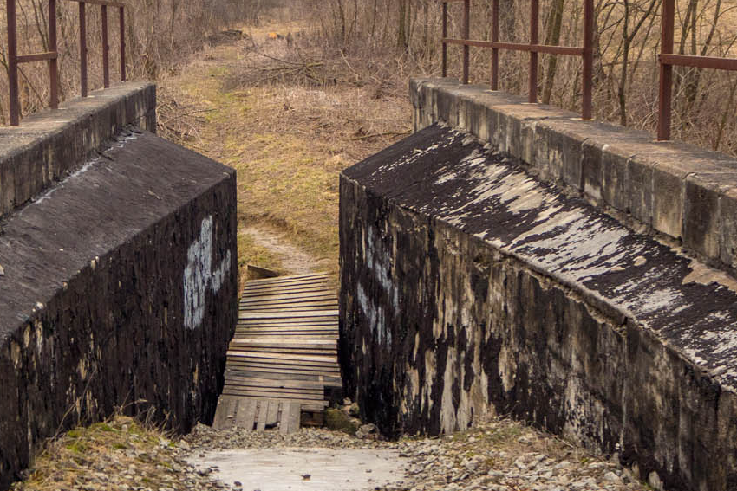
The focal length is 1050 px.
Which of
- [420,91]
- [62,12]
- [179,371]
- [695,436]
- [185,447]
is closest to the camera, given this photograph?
[695,436]

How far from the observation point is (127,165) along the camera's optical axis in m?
8.72

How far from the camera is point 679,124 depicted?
37.6ft

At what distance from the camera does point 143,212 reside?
754 cm

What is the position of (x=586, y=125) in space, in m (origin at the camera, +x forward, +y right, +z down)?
(7.63, 1.49, -0.85)

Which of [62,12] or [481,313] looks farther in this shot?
[62,12]

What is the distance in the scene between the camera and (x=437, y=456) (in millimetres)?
6035

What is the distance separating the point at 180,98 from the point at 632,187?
52.5 feet

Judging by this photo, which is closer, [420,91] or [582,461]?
[582,461]

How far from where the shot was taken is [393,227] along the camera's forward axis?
891 cm

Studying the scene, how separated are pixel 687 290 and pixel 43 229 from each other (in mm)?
3417

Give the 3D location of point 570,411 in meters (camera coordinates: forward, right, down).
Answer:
(5.44, 0.96, 0.80)

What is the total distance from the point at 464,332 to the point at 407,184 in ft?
8.24

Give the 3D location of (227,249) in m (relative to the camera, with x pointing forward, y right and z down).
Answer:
(10.18, -1.38, 0.04)

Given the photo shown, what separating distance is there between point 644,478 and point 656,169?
66.0 inches

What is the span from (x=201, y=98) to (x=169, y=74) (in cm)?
279

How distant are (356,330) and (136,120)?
349 cm

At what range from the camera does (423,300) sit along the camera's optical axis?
8.04m

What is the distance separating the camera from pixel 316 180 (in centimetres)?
1544

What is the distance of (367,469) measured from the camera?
6.14m

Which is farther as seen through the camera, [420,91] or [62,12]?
[62,12]

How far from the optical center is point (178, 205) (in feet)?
27.1

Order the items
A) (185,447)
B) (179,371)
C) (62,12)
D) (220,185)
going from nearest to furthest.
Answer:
(185,447)
(179,371)
(220,185)
(62,12)
